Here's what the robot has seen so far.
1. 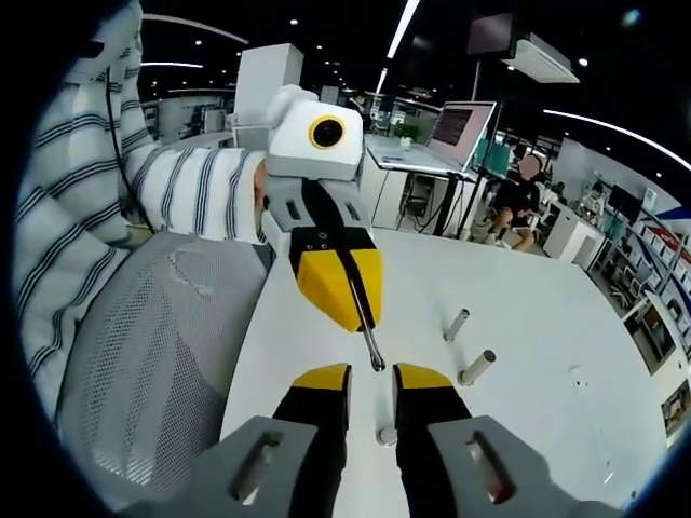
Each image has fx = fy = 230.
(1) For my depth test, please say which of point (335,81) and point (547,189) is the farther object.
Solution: Farther: point (335,81)
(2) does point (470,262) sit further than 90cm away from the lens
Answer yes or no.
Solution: No
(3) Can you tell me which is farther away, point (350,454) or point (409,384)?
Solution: I'd go with point (350,454).
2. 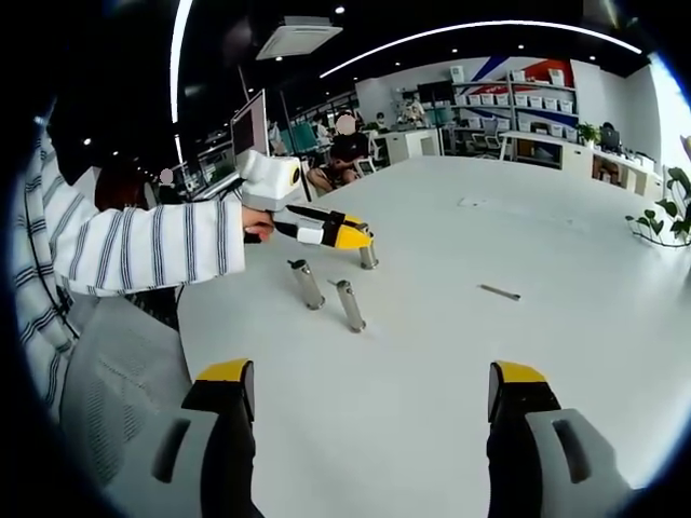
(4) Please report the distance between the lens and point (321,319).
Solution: Roughly 26.7cm from the viewpoint.
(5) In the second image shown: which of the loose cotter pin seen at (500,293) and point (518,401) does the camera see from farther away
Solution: The loose cotter pin seen at (500,293) is the farther one.
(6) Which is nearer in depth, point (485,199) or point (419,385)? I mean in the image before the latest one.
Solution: Point (419,385) is nearer the lens.
